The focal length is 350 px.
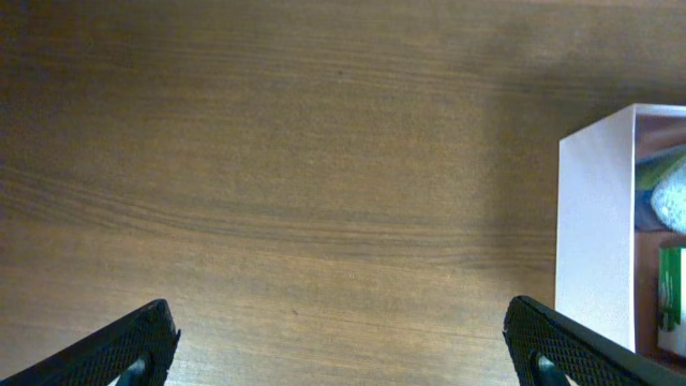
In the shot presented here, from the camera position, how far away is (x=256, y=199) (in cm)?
35.1

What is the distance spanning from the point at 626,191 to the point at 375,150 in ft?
0.665

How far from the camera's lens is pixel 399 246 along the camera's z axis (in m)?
0.335

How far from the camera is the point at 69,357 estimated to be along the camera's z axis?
0.063 m

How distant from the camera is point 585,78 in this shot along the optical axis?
34.4 cm

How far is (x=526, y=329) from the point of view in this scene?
0.281 feet

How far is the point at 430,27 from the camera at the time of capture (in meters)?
0.364

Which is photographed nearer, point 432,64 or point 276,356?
point 276,356

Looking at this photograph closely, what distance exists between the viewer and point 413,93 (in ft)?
1.164

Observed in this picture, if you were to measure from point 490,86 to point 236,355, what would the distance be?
364mm

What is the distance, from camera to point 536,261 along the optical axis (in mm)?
323

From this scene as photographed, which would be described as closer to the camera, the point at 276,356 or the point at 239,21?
the point at 276,356

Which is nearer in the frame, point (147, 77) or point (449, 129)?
point (449, 129)

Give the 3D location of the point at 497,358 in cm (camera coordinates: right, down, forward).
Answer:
(13.9, 15.0, 31.4)

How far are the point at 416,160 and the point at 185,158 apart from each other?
23.8 centimetres

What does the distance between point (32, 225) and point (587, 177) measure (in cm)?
54.1

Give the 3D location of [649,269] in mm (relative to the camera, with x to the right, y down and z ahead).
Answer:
(276, 69, 313)

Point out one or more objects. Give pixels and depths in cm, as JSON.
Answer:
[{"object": "container", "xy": [592, 232], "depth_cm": 27.1}]
